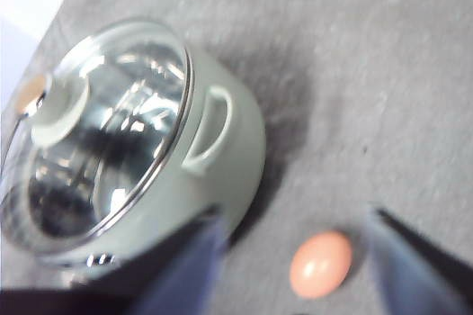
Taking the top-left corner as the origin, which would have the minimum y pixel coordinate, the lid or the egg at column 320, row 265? the lid
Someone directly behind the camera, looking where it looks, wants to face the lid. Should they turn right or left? left
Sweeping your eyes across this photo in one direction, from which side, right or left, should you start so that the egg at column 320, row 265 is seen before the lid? right
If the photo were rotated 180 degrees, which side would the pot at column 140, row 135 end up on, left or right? right
